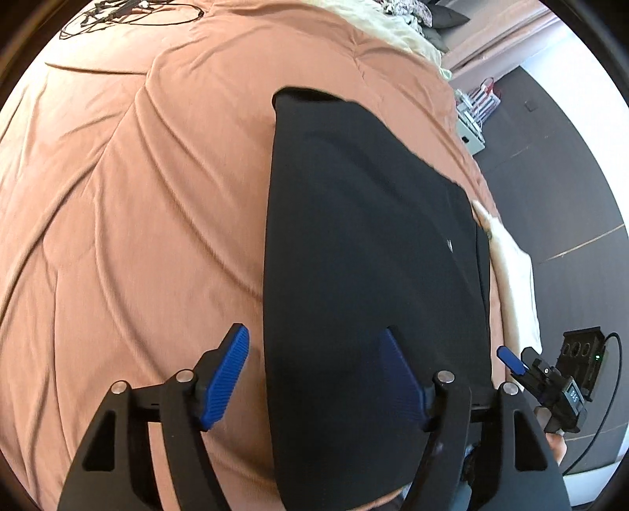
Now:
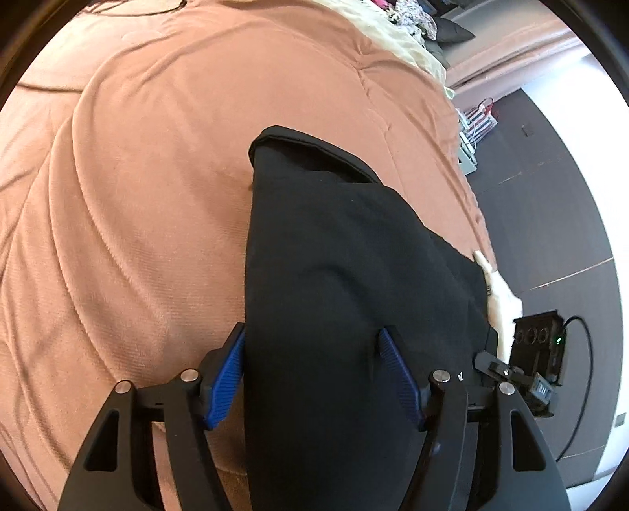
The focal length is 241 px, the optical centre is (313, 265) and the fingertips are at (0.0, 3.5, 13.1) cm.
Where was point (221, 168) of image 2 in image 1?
[253, 115]
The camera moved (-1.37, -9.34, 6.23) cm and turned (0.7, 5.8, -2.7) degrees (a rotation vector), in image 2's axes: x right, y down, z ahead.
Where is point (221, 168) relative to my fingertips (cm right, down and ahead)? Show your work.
In image 1: (253, 115)
Lens distortion: too large to triangulate
Estimated depth ≈ 14.7 cm
Right of the camera ≈ -6.3 cm
Down from the camera ≈ -6.6 cm
Offset = (right, down, depth) − fingertips = (-6.3, -6.6, 14.7) − (0.0, 3.5, 13.1) = (-6.3, -10.1, 1.6) cm
Is that point where the fingertips would close? no
